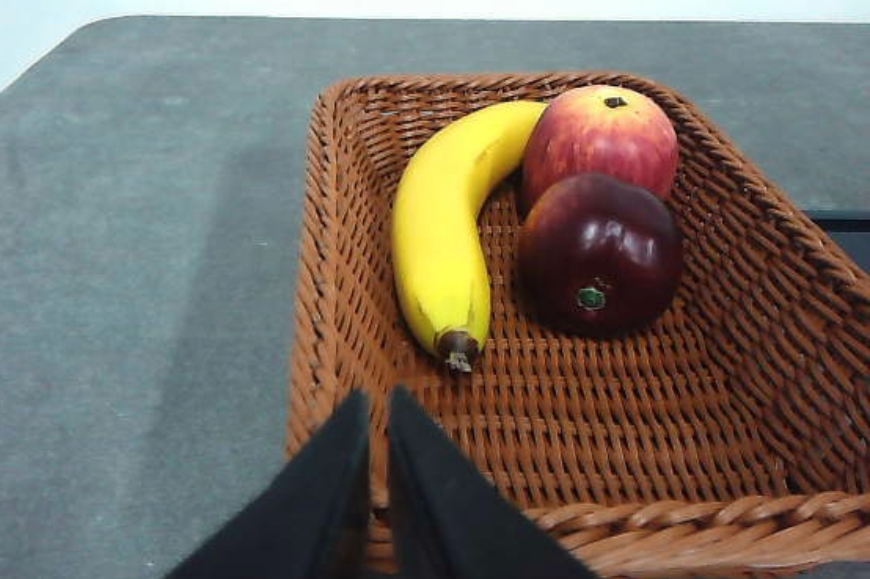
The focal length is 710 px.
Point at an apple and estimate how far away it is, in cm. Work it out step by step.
Position in the image: (602, 142)
Opposite edges: (526, 148), (676, 139)
Size in the image = sqrt((676 - 526)^2 + (148 - 139)^2) = 150 px
Physical size ≈ 6.7 cm
Depth = focal length * physical size / size in the image = 710 * 6.7 / 150 = 31.7 cm
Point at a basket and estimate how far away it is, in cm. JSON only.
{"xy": [338, 333], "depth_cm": 22.4}
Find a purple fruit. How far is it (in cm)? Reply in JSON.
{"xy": [599, 254], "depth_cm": 26.7}
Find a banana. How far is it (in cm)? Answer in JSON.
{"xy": [445, 226], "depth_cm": 29.0}
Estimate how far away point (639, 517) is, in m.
0.166
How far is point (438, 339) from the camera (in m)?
0.248
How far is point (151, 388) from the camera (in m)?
0.283
